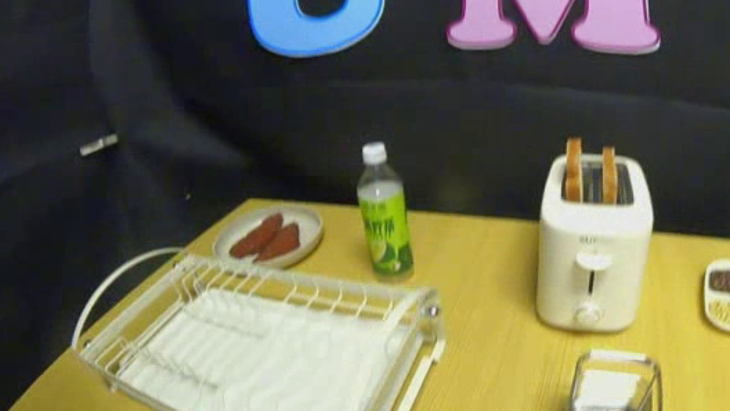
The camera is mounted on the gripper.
Camera-to-counter located at (x=497, y=384) range in centimetres? Answer in a sentence.
The camera is separated from the counter located at (x=497, y=384) by 42.0 cm.
Give me the depth of the point at (x=469, y=353). Answer in centimetres. Answer in a sentence.
The distance between the lens and the point at (x=469, y=353) is 47.3 cm.
Can you see whether the point at (x=415, y=407) or the point at (x=263, y=13) is farther from the camera? Answer in a sentence.
Between the point at (x=263, y=13) and the point at (x=415, y=407), the one that lies farther from the camera is the point at (x=263, y=13).
Please report the distance between the lens and the point at (x=725, y=367). Answer in centimetres. Answer in a sentence.
The distance between the lens and the point at (x=725, y=367) is 34.3 cm.
how far is it the point at (x=725, y=367) to the point at (x=469, y=353)
Answer in centimetres. Answer in a sentence.
From the point at (x=725, y=367) to the point at (x=469, y=353) it is 29.7 cm.
